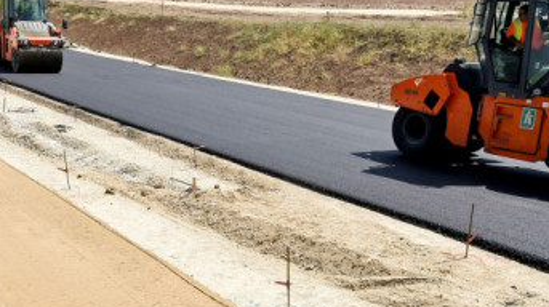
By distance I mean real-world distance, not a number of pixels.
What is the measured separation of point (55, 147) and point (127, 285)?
21.2 ft

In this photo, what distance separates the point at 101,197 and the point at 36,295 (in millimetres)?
3295

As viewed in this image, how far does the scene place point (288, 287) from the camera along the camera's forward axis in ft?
21.9

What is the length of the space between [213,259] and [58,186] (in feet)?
11.3

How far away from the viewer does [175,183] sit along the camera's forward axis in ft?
34.2

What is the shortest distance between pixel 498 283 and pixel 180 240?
3.33 m

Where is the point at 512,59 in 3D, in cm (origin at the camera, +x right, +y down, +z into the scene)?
(318, -126, 1014)

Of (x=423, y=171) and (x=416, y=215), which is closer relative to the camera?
(x=416, y=215)

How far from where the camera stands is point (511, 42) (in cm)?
1016

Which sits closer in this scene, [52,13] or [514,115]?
[514,115]

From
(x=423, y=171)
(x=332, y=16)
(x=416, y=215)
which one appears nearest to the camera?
(x=416, y=215)

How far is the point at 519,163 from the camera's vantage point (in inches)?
464

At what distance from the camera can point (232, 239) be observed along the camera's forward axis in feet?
27.2

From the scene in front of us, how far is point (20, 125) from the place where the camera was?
558 inches

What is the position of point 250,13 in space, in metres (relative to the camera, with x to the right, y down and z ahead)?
(-1.24, -7.03, 36.79)

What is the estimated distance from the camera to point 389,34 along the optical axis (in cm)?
2342

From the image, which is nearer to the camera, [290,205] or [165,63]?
[290,205]

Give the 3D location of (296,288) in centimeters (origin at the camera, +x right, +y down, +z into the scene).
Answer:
(20, 128, 697)

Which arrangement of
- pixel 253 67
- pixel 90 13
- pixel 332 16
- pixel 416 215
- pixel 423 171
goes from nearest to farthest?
1. pixel 416 215
2. pixel 423 171
3. pixel 253 67
4. pixel 332 16
5. pixel 90 13

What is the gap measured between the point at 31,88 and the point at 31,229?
35.2ft

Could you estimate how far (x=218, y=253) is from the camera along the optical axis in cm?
781

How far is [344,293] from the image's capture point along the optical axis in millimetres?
6899

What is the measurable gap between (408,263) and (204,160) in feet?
15.9
